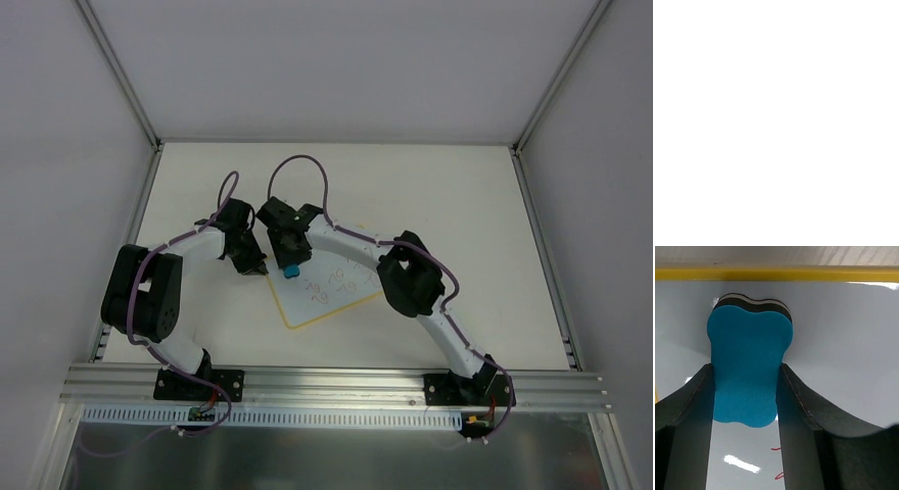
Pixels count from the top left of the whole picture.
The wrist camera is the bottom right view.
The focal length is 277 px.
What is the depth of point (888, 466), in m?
0.036
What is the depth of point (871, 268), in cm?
13.4
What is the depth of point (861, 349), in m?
0.155
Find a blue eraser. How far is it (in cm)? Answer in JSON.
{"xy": [748, 363], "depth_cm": 14.5}
